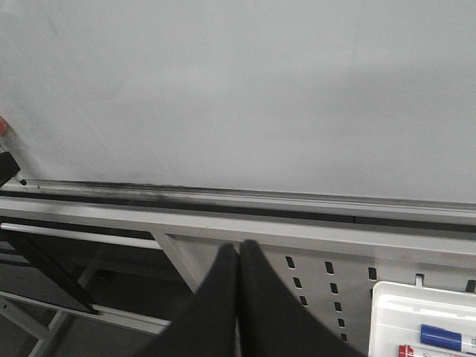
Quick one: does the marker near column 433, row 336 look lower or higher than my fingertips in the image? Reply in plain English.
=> The marker near column 433, row 336 is lower in the image.
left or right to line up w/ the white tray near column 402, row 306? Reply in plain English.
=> Horizontally, the white tray near column 402, row 306 is offset from the gripper to the right.
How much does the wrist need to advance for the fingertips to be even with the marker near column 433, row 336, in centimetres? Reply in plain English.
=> Depth-wise, along the approach, the marker near column 433, row 336 lies in front of the fingers by 14 cm.
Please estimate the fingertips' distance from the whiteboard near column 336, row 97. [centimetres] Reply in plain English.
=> The distance from the fingertips to the whiteboard near column 336, row 97 is 13 cm.
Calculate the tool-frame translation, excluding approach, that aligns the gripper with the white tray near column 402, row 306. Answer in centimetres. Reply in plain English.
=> To line the gripper up with the white tray near column 402, row 306 in its own frame, it should move 15 cm to the right and 17 cm down.
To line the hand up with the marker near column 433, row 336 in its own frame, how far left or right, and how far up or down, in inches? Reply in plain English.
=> The sideways and vertical offset from the gripper's axis to the marker near column 433, row 336 is 7 in to the right and 7 in down.
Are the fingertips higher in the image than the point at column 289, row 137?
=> No.
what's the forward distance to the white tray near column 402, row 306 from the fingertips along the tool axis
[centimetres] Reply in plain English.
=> In the pointing direction, the distance still to close between the jaws and the white tray near column 402, row 306 is 17 cm.
